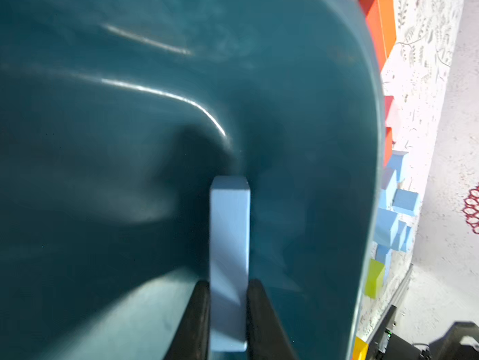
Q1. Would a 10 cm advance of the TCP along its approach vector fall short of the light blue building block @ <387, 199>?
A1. Yes.

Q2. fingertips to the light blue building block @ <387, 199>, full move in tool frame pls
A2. The fingertips will meet the light blue building block @ <387, 199> after a gripper-frame move of 17.7 cm right, 6.8 cm down and 15.4 cm forward.

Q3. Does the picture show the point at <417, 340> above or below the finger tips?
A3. In the picture, the point at <417, 340> is below the finger tips.

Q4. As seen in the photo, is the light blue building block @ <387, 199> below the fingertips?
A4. No.

